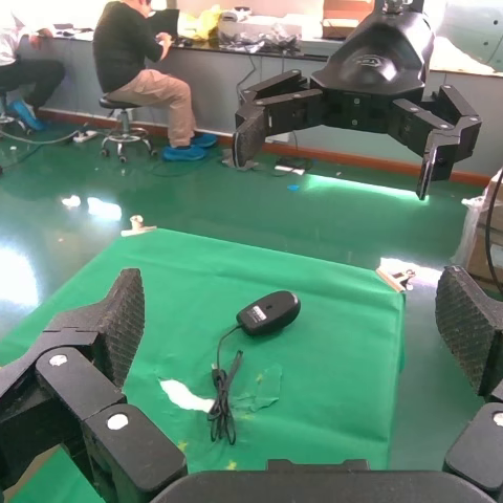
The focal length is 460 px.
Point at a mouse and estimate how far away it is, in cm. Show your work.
Location: (269, 311)
Endpoints: (261, 297), (277, 330)
Apparent span = sqrt((277 - 261)^2 + (330 - 297)^2) = 37 px
True span ≈ 6.2 cm
Depth = focal length * true span / apparent span = 460 * 6.2 / 37 = 77.1 cm
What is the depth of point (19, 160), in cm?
337.3
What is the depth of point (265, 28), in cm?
295.6
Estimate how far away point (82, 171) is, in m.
3.24
